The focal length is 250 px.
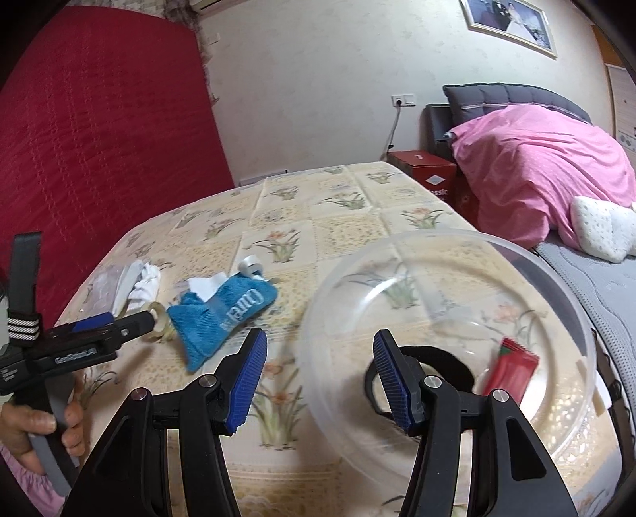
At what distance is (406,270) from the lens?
231 mm

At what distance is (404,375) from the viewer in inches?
3.15

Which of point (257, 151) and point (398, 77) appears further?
point (257, 151)

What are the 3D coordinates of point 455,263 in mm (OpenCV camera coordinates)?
(140, -7, 224)

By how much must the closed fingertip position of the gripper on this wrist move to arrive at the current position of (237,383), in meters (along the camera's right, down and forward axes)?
(-0.030, 0.004, -0.052)

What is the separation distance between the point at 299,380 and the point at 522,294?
21.3 cm

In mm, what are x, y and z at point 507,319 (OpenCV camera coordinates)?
(158, 41, 157)

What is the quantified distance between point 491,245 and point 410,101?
166.5 centimetres

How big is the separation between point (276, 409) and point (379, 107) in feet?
5.956

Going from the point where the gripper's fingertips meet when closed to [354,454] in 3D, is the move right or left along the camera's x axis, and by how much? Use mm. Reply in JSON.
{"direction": "right", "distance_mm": 18}

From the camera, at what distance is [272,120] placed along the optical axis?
4.961ft

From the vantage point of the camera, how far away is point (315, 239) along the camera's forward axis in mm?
307

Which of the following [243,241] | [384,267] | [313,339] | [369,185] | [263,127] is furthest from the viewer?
[263,127]

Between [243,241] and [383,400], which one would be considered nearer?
[383,400]

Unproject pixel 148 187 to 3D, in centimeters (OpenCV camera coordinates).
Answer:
(-76.5, -36.8, 86.2)

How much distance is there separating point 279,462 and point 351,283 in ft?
0.546

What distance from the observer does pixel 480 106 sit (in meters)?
1.066

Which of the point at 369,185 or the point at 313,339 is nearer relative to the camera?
the point at 313,339

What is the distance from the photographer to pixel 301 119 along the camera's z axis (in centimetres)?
150.4

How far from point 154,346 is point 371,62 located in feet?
6.169

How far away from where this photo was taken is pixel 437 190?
3.971ft

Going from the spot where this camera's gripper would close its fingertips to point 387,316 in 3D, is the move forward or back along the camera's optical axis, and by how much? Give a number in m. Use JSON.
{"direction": "forward", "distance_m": 0.063}

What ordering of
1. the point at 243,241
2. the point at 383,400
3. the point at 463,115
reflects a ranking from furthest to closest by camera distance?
the point at 463,115, the point at 243,241, the point at 383,400

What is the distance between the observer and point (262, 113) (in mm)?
1480

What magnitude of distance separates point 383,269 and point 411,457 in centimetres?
17.4

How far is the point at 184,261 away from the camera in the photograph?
33.1cm

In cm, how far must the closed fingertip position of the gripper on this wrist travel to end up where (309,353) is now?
5.6
